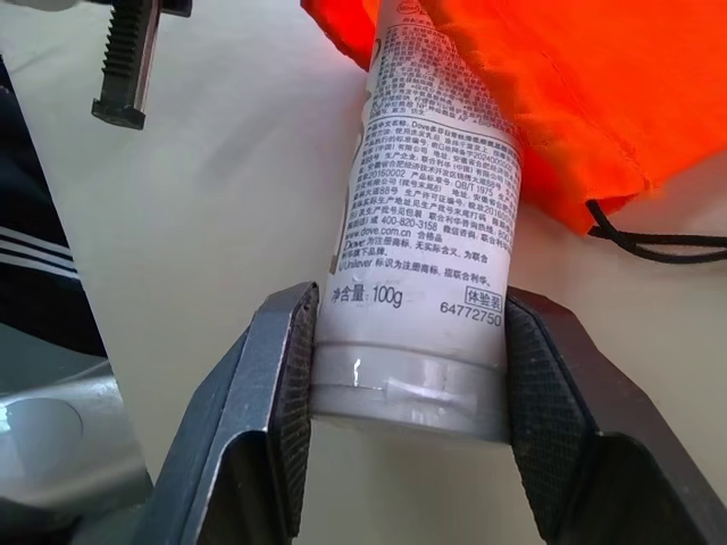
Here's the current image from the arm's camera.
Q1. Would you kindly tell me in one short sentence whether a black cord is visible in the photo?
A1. Yes, a black cord is visible on the right side.

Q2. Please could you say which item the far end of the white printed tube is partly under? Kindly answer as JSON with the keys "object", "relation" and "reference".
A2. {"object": "white printed tube", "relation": "partly under", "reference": "orange fabric"}

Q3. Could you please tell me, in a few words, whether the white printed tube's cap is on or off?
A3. The cap is on.

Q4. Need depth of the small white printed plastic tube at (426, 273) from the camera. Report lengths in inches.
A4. 3.1 inches

